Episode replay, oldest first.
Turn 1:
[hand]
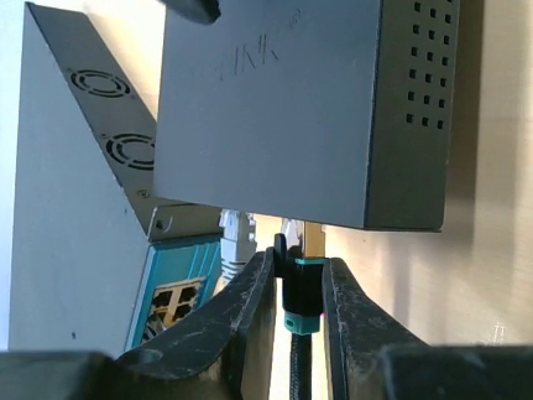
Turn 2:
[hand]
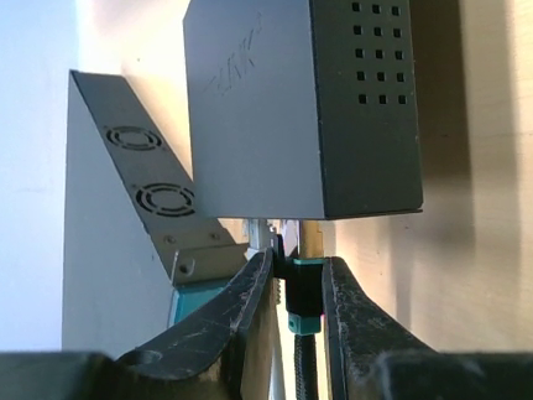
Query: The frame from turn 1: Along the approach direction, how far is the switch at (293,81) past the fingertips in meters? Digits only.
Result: 0.026
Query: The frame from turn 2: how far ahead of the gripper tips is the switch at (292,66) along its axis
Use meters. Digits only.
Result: 0.019
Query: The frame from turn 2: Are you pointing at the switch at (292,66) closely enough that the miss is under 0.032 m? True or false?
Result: false
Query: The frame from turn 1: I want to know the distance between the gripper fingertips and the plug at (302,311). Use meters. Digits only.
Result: 0.025
